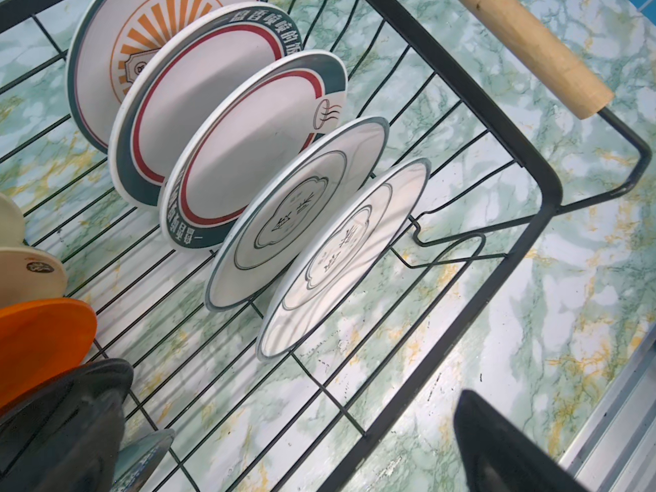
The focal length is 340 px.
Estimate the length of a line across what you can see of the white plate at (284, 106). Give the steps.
True size ≈ 15.9 cm
Edge pixels: (163, 232), (336, 56)
Size in pixels = √((336 − 163)² + (232 − 56)²) = 247 px
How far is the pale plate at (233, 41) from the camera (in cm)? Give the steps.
True size ≈ 14.4 cm
Edge pixels: (111, 178), (270, 5)
Size in pixels = √((270 − 111)² + (178 − 5)²) = 235 px
Depth = focal length × true size / size in pixels = 340 × 14.4 / 235 = 20.8 cm
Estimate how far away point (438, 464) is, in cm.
30.6
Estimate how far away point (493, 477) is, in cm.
7.2
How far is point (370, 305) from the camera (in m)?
0.338
